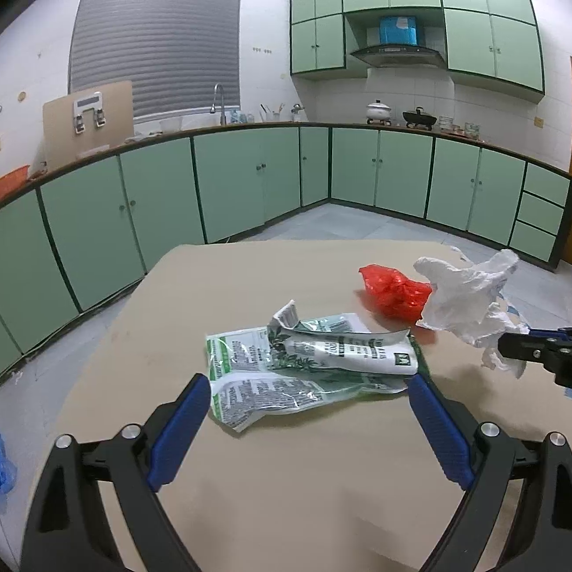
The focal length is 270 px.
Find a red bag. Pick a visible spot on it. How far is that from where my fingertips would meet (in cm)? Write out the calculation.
Where the fingertips would meet: pixel (309, 369), depth ≈ 13.1 cm
Red bag: pixel (398, 296), depth ≈ 27.4 cm
Ahead = object depth - fingertip depth = 27.4 - 13.1 = 14.3 cm
Right of the fingertips ≈ 9.4 cm
Down from the fingertips ≈ -3.7 cm
Total distance = sqrt(ahead^2 + right^2 + down^2) = sqrt(14.3^2 + 9.4^2 + (-3.7)^2) = 17.5 cm
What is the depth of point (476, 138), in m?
1.484
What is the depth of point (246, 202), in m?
1.690
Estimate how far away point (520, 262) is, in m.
1.553
